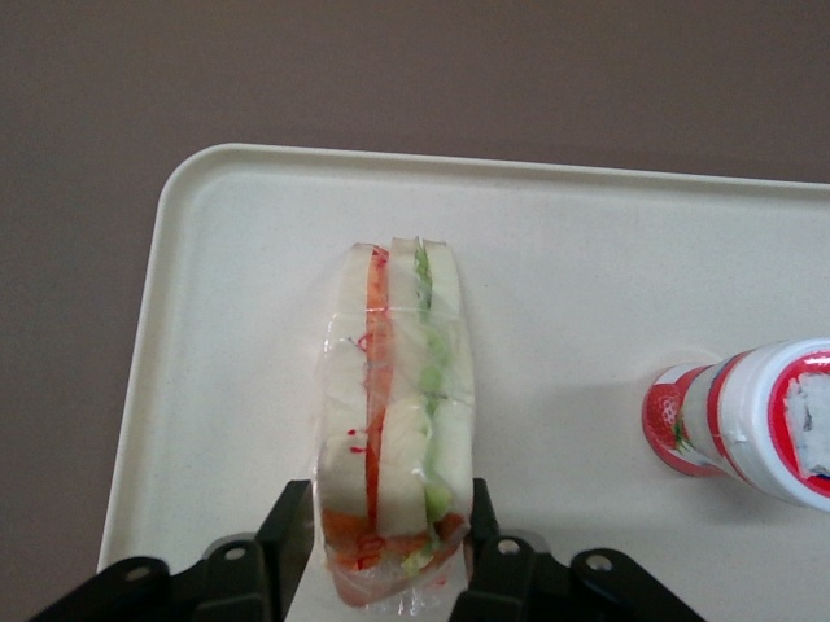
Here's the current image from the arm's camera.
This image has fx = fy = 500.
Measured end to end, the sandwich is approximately 11.5 cm.
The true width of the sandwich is 4.3 cm.
